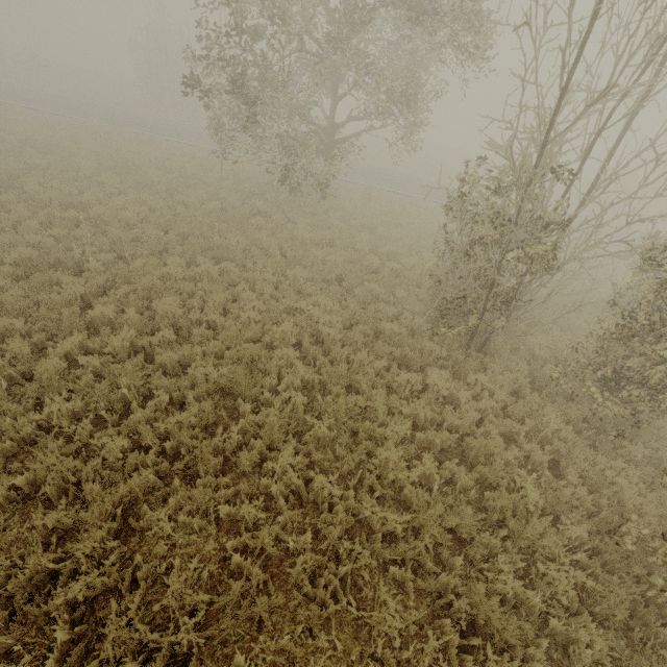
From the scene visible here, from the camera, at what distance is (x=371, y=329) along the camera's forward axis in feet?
29.0

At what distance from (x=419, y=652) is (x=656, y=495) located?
17.3ft

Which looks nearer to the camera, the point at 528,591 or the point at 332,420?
the point at 528,591

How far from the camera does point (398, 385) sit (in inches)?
286

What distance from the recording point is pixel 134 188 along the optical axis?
13.9 meters

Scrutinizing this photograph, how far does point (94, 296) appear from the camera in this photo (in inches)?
307

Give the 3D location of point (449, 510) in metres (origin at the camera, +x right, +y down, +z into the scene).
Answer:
(1.66, 2.52, 4.75)

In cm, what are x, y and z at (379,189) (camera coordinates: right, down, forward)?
(272, -848, 1959)

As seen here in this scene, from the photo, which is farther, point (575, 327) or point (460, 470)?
point (575, 327)

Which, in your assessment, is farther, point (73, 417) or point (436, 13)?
point (436, 13)

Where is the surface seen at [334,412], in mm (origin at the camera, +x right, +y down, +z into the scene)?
(9, 1397, 5922)

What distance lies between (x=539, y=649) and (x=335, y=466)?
316 cm

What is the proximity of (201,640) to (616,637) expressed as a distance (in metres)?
5.08

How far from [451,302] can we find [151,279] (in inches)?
281

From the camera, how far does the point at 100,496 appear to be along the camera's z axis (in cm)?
423

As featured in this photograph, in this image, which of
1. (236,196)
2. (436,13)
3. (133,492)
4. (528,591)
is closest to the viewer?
(528,591)

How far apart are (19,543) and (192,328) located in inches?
173

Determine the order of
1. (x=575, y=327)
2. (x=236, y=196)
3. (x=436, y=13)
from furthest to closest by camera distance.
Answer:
(x=236, y=196) → (x=575, y=327) → (x=436, y=13)

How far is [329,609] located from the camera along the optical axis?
369 cm

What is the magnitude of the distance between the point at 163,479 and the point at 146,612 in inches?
61.4

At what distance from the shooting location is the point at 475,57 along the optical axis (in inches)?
385

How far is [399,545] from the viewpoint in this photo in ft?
14.3

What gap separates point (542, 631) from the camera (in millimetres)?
4180
